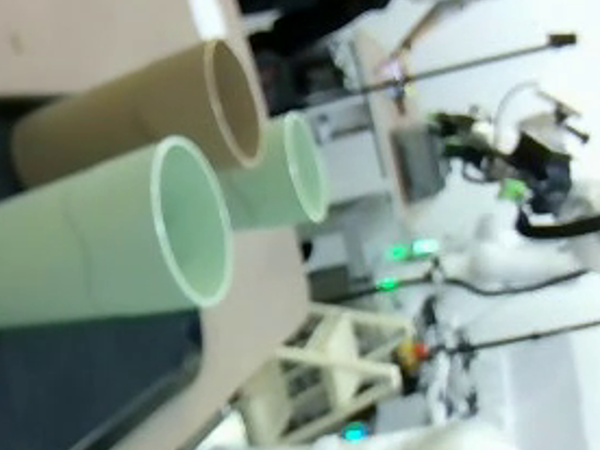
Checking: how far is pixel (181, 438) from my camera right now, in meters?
0.669
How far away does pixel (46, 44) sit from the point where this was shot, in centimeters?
59.2
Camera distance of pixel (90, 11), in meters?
0.677
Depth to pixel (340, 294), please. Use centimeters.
240.0
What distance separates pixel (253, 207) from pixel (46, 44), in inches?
8.2
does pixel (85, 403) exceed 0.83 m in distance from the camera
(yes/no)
No.
